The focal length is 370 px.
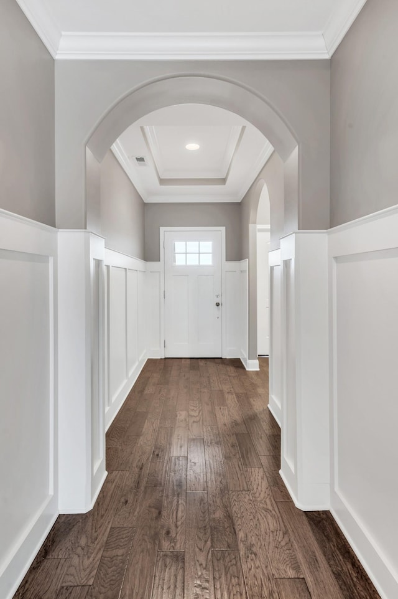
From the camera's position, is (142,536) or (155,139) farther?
(155,139)

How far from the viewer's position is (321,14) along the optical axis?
169 centimetres

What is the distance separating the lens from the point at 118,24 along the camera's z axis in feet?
5.75

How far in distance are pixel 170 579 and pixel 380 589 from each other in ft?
2.54

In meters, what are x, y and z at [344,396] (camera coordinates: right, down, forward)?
(0.67, 0.44, 1.69)

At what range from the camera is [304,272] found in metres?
1.86

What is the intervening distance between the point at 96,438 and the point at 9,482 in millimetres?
668

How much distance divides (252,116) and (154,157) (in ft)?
6.68

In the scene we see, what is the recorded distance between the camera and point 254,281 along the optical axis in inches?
183

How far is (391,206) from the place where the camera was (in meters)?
1.28

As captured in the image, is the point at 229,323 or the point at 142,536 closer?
the point at 142,536

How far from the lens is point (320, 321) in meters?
1.86

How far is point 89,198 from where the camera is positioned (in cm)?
195

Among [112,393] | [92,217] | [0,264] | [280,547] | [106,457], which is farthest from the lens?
[112,393]

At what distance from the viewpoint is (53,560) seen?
1.53m

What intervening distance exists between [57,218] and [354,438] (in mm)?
1729

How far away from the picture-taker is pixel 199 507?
6.17ft

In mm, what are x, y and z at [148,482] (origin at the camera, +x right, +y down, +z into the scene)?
(-291, 1049, 2117)

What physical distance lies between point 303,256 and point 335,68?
93 cm

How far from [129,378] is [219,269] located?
227 centimetres

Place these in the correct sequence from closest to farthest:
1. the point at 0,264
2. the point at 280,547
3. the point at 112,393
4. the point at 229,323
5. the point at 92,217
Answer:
1. the point at 0,264
2. the point at 280,547
3. the point at 92,217
4. the point at 112,393
5. the point at 229,323

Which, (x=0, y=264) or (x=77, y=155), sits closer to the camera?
(x=0, y=264)

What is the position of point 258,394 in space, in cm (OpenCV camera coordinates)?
(60, 96, 372)
